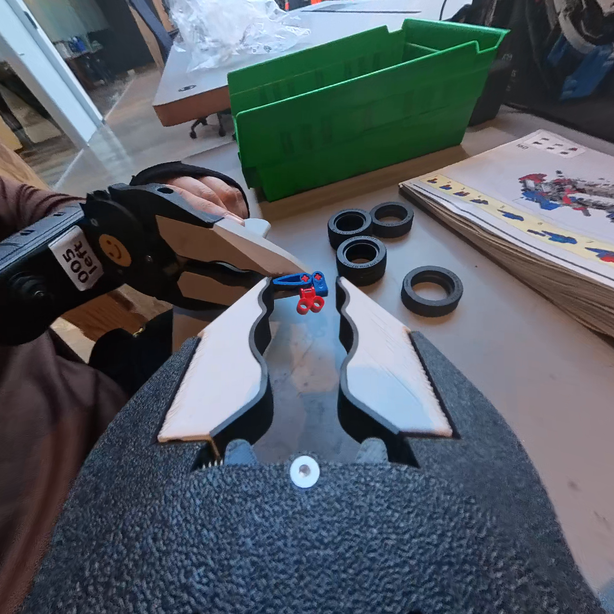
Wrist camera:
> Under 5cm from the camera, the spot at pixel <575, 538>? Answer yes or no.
no
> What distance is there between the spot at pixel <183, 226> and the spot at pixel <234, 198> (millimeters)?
Estimated: 72mm.
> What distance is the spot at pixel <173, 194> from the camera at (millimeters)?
Roughly 154mm from the viewpoint.
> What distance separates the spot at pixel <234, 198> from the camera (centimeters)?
The camera is 21.3cm from the spot at pixel <234, 198>.
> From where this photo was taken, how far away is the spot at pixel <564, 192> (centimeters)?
Roughly 23.1cm from the viewpoint.
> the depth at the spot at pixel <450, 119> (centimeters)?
It's 30.6cm away.
